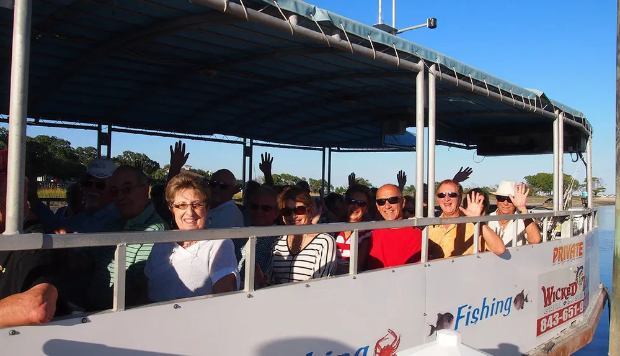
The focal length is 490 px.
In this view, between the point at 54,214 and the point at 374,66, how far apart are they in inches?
118

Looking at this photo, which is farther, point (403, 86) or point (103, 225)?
point (403, 86)

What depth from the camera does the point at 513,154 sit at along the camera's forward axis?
314 inches

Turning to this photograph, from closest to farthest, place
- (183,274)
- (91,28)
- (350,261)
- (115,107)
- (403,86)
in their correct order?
(183,274)
(350,261)
(91,28)
(403,86)
(115,107)

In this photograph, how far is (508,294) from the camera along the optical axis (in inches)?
186

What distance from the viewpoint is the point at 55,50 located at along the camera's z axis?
14.2ft

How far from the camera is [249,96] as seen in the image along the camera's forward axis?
20.0 ft

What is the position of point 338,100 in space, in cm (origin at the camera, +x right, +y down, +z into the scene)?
(35, -96, 617)

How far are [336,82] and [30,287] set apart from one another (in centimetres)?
360

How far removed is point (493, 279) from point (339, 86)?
8.20ft

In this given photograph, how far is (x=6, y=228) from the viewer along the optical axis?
1748 millimetres

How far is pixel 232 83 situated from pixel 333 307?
333 centimetres

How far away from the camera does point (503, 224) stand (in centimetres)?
511

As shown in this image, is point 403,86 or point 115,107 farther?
point 115,107

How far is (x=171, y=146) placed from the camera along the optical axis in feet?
15.5

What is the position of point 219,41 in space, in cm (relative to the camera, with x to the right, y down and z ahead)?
(-73, -109, 397)

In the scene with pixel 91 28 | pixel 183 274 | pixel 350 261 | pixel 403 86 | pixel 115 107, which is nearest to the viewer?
pixel 183 274

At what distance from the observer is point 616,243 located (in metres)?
4.65

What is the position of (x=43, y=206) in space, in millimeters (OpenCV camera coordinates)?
(-2147, 229, 3967)

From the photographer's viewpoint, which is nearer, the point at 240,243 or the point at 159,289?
the point at 159,289

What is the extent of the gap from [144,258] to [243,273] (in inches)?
34.3

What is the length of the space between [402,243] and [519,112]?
3.25 m

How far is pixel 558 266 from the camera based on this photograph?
5.78 m
